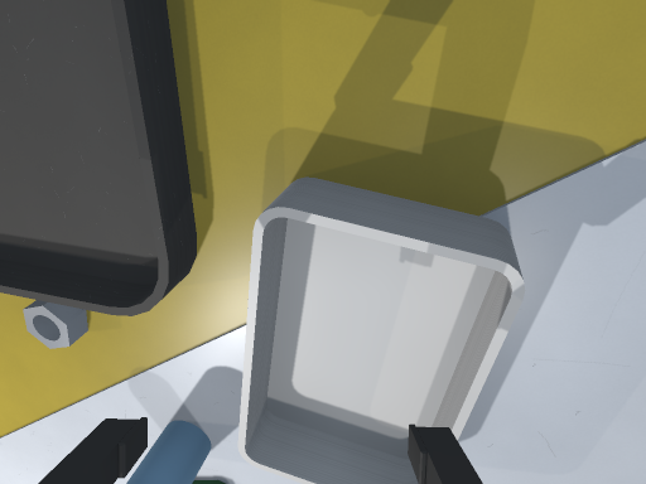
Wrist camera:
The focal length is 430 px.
In the real scene, the surface at (644, 115) and the nut seen at (63, 318) are separated by 25.3cm, point to point.
Relative to the camera, the nut seen at (63, 318) sits at a depth of 21.6cm.
Between the surface at (607, 195) and the tray seen at (367, 329), the distance is 9.8cm.
Depth-wise, of the surface at (644, 115) and the tray seen at (367, 329), the nearer is the surface at (644, 115).
For the surface at (453, 377) versus the surface at (20, 437), closer to the camera is the surface at (453, 377).
In terms of distance to the camera, between the surface at (384, 444) and the surface at (607, 195) the larger belongs to the surface at (384, 444).
The surface at (620, 441) lies at roughly 17.5cm from the camera.
The depth of the surface at (348, 415) is 20.5cm.
